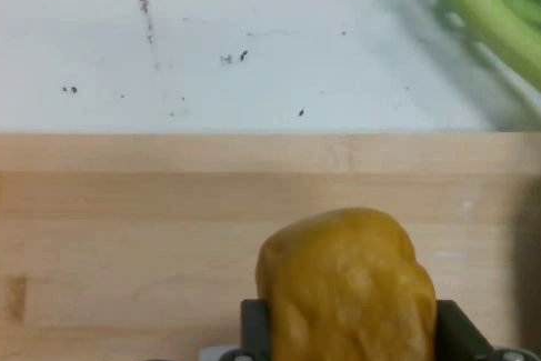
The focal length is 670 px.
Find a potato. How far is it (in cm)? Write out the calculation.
Pixel: (348, 313)
Edges: (272, 338), (436, 316)
Size in the image = √((436 − 272)² + (338 − 316)²) = 165 px
Actual size ≈ 4.1 cm
Distance from the camera = focal length × actual size / size in the image = 670 × 4.1 / 165 = 16.6 cm
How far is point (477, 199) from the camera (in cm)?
29.5
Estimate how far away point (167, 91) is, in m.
0.342
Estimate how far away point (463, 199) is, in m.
0.296
